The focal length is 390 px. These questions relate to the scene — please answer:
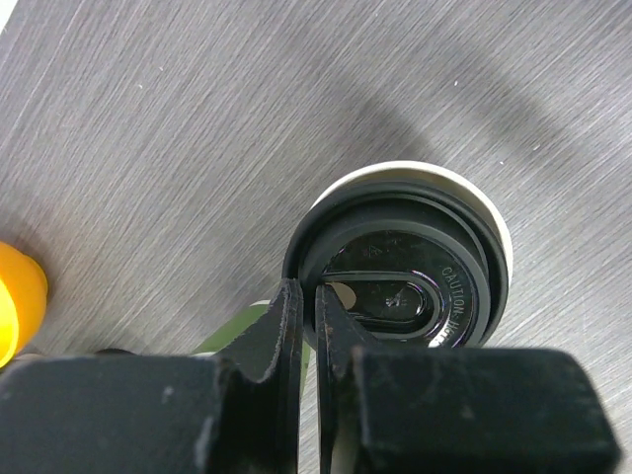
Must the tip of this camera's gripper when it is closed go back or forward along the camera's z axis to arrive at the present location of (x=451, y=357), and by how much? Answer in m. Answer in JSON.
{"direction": "back", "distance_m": 0.115}

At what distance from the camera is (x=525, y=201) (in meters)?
0.25

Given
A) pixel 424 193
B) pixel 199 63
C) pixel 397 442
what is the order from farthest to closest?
pixel 199 63, pixel 424 193, pixel 397 442

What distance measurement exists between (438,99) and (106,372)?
25.0 centimetres

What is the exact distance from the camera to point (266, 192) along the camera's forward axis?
0.28m

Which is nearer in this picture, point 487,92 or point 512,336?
point 487,92

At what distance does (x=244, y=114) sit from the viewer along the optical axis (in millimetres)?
268

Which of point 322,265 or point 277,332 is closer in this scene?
point 277,332

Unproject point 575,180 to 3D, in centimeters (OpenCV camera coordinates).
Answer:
(16.1, -3.7, 24.0)

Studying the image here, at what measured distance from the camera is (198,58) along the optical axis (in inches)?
10.36

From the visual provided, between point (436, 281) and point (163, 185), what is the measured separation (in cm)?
22.7

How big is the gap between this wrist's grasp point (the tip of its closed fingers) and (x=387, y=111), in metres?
0.15

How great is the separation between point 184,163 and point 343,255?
190mm

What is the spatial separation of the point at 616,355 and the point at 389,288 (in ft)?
0.73

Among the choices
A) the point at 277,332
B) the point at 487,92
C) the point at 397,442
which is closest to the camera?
the point at 397,442

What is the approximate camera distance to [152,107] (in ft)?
0.91

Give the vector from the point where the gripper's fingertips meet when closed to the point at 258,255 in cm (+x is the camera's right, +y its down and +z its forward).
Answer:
(-4.1, -0.6, 14.5)

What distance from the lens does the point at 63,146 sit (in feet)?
0.98

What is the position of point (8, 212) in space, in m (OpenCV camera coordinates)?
(-0.263, -0.022, 0.326)

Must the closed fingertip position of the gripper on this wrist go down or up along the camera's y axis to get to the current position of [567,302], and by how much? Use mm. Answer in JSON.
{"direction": "down", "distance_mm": 25}

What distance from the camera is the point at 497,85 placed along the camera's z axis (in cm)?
23.4

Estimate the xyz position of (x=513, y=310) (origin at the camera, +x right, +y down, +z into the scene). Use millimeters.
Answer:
(137, 50, 269)

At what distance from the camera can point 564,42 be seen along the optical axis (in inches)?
8.74

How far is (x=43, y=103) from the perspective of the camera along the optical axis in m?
0.29

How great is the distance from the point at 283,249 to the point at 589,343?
0.22 m

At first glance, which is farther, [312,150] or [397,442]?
[312,150]

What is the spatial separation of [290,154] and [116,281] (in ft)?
0.61
